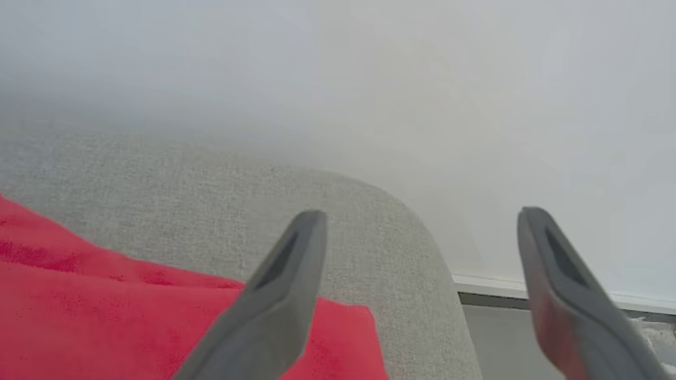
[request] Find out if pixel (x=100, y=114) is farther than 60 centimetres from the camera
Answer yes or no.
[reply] no
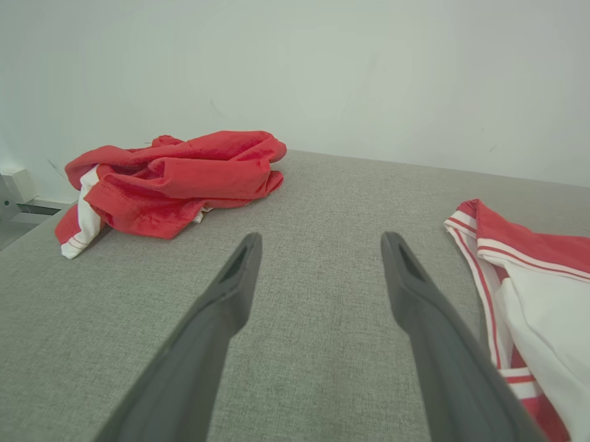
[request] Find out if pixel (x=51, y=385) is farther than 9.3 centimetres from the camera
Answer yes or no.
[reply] yes
